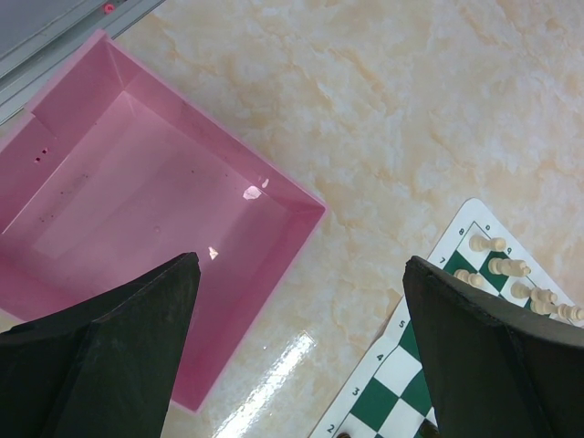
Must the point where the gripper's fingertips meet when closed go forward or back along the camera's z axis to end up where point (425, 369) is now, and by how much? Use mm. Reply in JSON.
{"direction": "back", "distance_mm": 27}

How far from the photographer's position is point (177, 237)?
271mm

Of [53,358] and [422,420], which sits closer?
[53,358]

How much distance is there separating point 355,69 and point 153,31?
0.173 m

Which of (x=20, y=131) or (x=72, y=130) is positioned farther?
(x=72, y=130)

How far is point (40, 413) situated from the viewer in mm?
64

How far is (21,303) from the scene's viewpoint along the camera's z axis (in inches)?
7.69

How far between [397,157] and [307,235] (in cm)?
15.4

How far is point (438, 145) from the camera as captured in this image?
35.3 centimetres

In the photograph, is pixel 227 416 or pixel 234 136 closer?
pixel 234 136

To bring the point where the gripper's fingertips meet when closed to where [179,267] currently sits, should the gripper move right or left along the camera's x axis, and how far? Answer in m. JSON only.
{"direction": "left", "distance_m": 0.043}

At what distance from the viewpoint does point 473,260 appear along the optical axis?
36.1 centimetres

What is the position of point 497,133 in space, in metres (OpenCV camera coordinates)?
(0.215, -0.092, 0.378)

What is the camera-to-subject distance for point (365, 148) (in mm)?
327

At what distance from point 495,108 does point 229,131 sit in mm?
306

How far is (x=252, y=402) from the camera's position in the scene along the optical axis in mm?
288

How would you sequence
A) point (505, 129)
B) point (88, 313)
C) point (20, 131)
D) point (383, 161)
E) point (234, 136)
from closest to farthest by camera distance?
point (88, 313)
point (20, 131)
point (234, 136)
point (383, 161)
point (505, 129)

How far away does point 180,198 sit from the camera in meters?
0.272

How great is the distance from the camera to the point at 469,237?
0.361 metres

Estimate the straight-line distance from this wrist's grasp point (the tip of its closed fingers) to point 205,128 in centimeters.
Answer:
13.1

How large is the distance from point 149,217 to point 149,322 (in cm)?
17.8

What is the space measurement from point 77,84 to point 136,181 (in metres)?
0.079

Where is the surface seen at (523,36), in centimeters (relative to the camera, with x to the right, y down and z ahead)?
(25.4, -20.6, 39.5)

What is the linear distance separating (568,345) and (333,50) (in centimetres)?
31.2

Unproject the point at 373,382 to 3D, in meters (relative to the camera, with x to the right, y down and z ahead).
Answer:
(0.070, 0.148, 0.322)

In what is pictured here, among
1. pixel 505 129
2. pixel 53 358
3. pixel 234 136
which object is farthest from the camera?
pixel 505 129

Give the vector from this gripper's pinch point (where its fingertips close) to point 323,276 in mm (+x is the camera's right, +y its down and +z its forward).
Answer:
(22, 30, 162)
